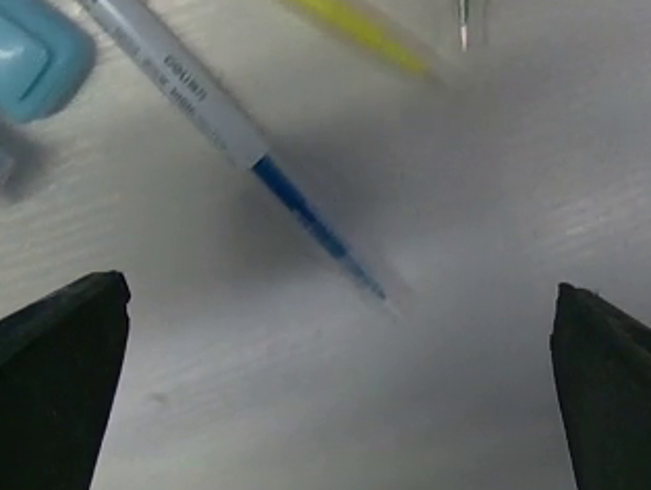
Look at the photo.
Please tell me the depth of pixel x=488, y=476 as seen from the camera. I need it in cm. 22.0
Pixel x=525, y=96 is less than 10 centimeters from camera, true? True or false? False.
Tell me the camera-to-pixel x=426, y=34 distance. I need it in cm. 18.8
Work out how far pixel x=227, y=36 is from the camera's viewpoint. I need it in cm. 18.4
